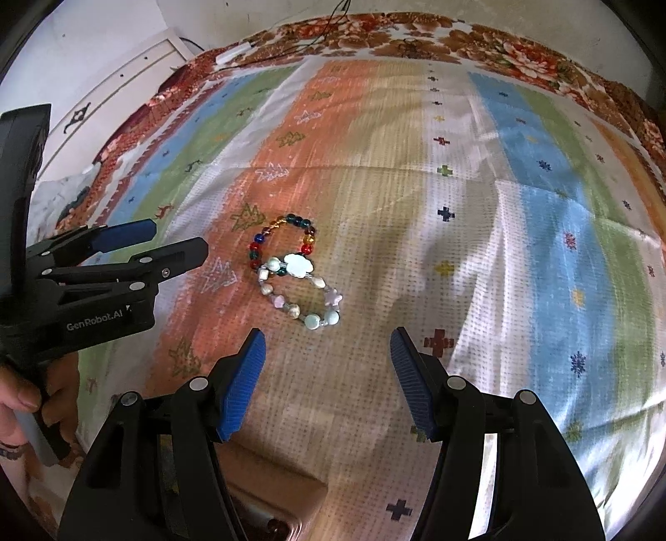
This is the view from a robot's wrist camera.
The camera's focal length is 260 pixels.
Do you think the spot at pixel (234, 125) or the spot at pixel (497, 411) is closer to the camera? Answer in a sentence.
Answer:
Of the spot at pixel (234, 125) and the spot at pixel (497, 411), the camera is closer to the spot at pixel (497, 411).
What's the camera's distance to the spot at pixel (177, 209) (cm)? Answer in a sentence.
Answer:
In this image, the depth of the spot at pixel (177, 209) is roughly 27.3 centimetres.
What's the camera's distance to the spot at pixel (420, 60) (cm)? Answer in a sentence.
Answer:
The spot at pixel (420, 60) appears at a camera distance of 40.7 centimetres.
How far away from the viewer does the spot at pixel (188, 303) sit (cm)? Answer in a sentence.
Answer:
The distance between the lens and the spot at pixel (188, 303) is 20.9 centimetres.
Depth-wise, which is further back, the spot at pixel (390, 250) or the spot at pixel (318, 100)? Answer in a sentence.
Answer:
For the spot at pixel (390, 250) versus the spot at pixel (318, 100), the deeper object is the spot at pixel (318, 100).
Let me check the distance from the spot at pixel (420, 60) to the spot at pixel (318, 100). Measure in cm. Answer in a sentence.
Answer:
The distance separating the spot at pixel (420, 60) and the spot at pixel (318, 100) is roughly 30.8 centimetres.
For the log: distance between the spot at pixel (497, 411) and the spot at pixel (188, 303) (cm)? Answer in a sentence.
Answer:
Between the spot at pixel (497, 411) and the spot at pixel (188, 303), the distance is 23.8 centimetres.
